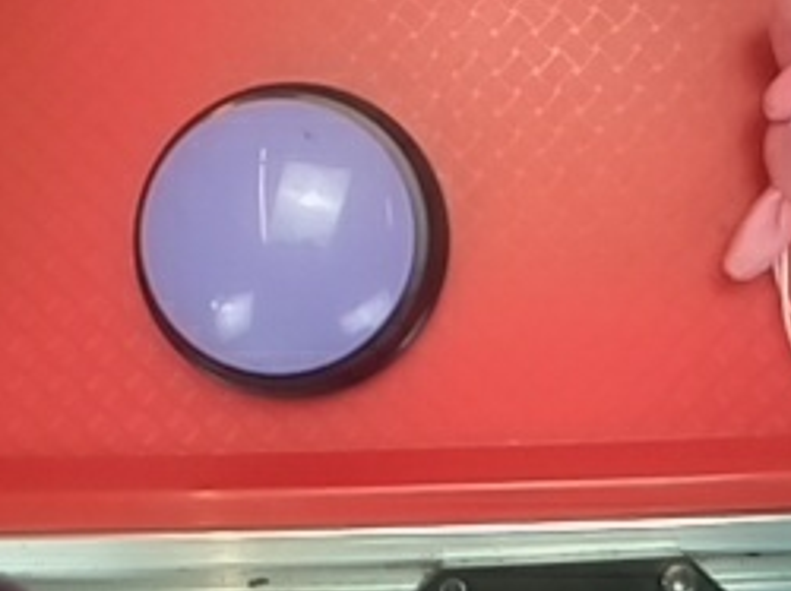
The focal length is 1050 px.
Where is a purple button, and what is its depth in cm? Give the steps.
Location: (283, 235)
Opposite edges: (137, 240), (444, 240)
Size in pixels = 444 - 137 = 307 px
Physical size ≈ 8.1 cm
Depth = focal length · physical size / size in pixels = 1050 · 8.1 / 307 = 27.7 cm
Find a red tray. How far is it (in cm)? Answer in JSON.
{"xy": [469, 481], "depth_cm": 28.3}
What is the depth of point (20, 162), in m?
0.299
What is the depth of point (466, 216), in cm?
30.0
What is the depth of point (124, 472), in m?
0.288
